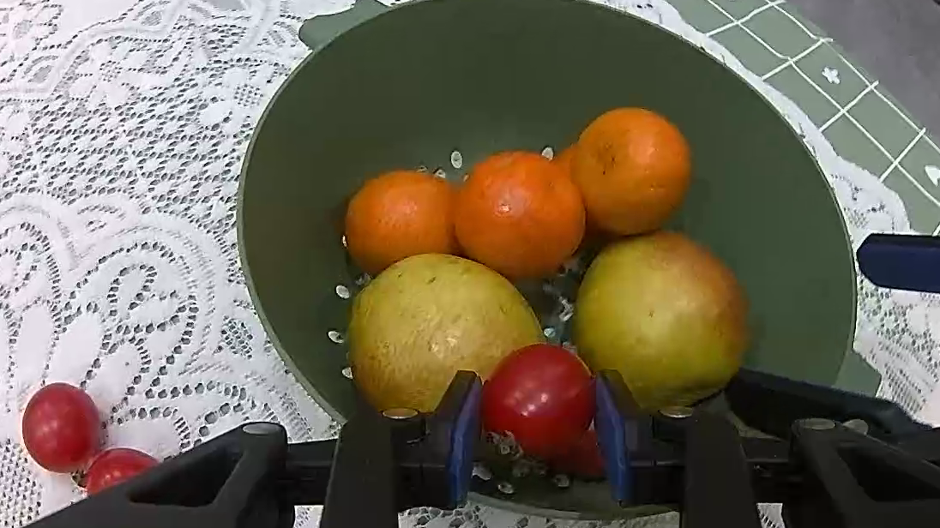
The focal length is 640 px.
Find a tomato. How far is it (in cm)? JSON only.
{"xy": [539, 395], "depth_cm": 14.1}
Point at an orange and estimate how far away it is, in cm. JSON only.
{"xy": [520, 213], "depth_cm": 20.4}
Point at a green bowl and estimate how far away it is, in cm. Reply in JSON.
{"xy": [443, 81], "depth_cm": 24.8}
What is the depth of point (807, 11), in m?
1.330
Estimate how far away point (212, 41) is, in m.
0.301
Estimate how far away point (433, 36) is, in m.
0.233
